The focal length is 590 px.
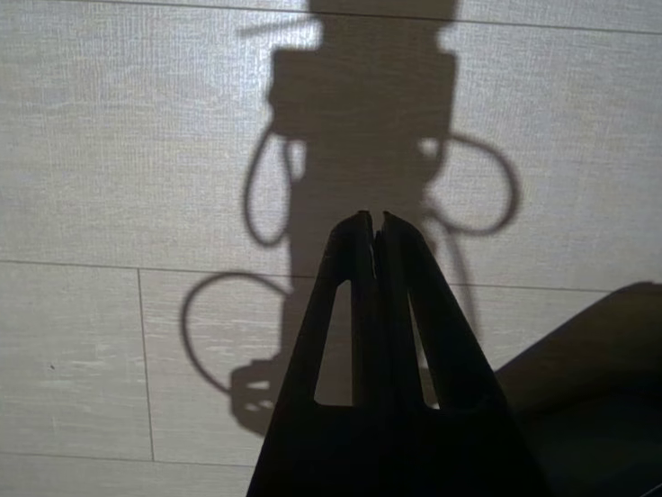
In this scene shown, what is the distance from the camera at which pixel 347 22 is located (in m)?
0.402

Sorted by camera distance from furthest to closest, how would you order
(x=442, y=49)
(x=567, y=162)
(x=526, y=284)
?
(x=526, y=284) → (x=567, y=162) → (x=442, y=49)

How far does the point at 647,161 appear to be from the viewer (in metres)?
0.439

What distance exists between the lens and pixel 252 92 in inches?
16.50

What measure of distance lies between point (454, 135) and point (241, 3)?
17.6cm

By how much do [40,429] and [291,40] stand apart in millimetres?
412

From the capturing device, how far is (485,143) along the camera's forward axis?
1.422 ft

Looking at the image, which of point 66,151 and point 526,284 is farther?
point 526,284

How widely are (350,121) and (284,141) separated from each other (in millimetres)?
50

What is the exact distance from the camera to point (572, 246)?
0.464 metres

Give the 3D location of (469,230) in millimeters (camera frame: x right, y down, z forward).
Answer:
(108, -14, 458)

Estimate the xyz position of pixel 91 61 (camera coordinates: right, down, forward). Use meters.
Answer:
(-0.169, -0.132, 0.410)

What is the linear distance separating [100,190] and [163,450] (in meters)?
0.252

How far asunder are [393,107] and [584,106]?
13.8 cm

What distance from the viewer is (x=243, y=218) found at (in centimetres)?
45.3

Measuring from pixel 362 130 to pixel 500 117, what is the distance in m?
0.100

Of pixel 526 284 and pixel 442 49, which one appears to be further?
pixel 526 284

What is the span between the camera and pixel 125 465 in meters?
0.544

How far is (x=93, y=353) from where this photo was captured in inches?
19.57

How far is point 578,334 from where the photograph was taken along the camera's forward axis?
49.2 centimetres

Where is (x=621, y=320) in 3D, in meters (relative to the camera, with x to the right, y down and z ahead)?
(0.243, 0.061, 0.488)

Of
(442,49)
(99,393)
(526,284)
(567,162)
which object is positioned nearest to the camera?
(442,49)

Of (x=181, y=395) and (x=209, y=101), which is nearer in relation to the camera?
(x=209, y=101)
